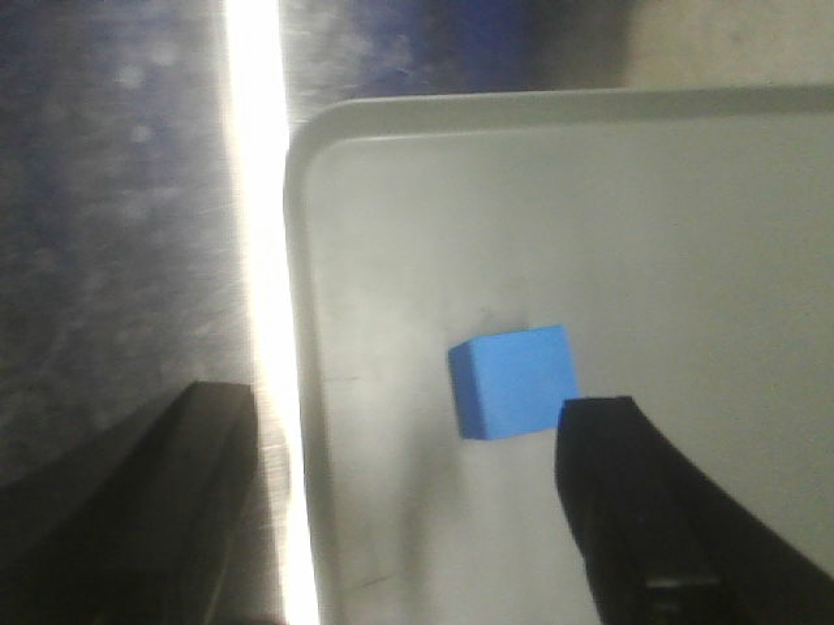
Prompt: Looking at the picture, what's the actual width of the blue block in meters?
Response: About 0.047 m.

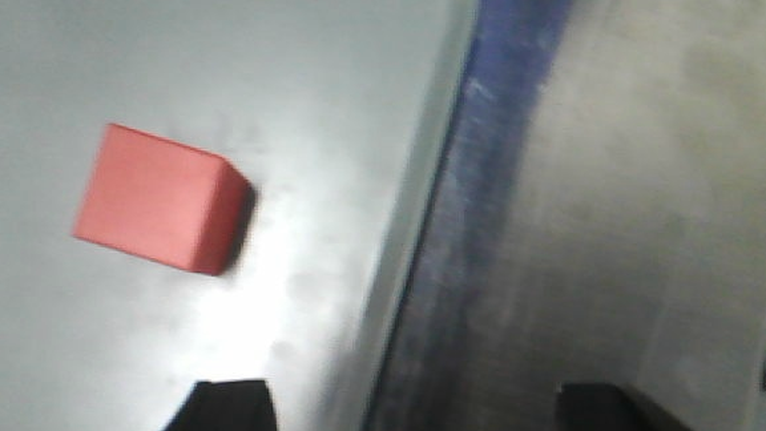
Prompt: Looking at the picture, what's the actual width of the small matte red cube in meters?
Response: About 0.035 m.

